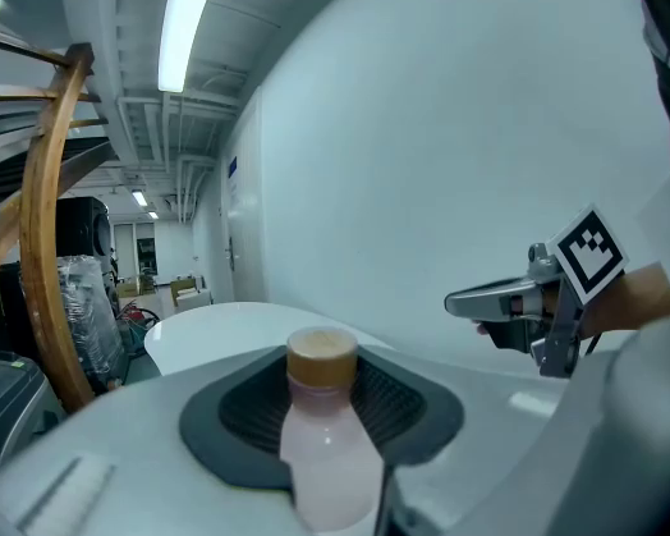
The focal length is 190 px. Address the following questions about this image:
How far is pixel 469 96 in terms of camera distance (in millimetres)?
276

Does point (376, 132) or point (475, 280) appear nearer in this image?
point (475, 280)

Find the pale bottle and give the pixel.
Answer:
[331, 465]

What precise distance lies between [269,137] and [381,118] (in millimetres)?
718

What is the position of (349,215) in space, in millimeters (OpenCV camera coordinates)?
(46, -159, 576)

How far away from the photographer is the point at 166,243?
293.0 centimetres

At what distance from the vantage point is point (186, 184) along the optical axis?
2.38m

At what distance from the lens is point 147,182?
6.847ft

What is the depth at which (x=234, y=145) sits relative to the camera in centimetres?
131.3

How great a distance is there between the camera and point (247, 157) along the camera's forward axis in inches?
43.83

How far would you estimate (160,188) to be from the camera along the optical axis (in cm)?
241.7

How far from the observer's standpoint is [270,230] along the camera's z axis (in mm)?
970

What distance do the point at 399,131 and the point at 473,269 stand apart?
1.210ft

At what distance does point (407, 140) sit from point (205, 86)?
164.4 centimetres

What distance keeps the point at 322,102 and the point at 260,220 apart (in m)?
0.70

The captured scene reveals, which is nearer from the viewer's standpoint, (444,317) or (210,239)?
(444,317)

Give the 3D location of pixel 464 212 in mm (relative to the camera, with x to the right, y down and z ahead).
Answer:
(269, -108, 354)

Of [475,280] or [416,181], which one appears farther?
[416,181]
